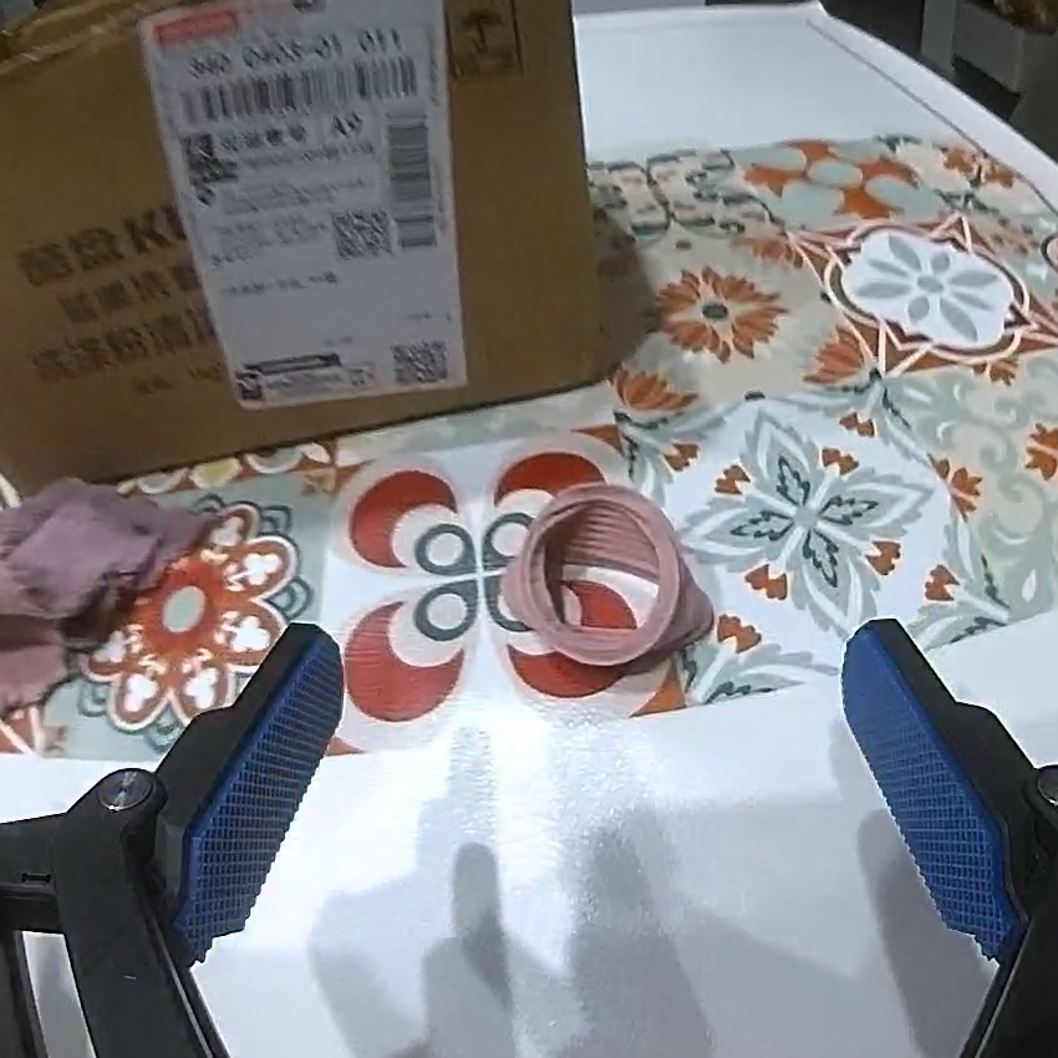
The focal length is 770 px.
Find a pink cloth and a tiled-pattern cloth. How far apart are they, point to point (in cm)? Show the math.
Pink cloth: at (589, 527), depth: about 19.9 cm
Tiled-pattern cloth: at (886, 391), depth: about 24.2 cm
Offset in the image plane: about 10.5 cm
Depth offset = 24.2 - 19.9 = 4.3 cm
Straight-line distance = sqrt(offset in the image plane^2 + depth offset^2) = sqrt(10.5^2 + 4.3^2) = 11.3 cm
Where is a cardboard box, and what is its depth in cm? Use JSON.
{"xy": [8, 205], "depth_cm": 15.9}
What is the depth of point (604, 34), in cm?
55.1
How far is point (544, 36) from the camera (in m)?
0.169
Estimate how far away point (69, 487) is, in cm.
21.8
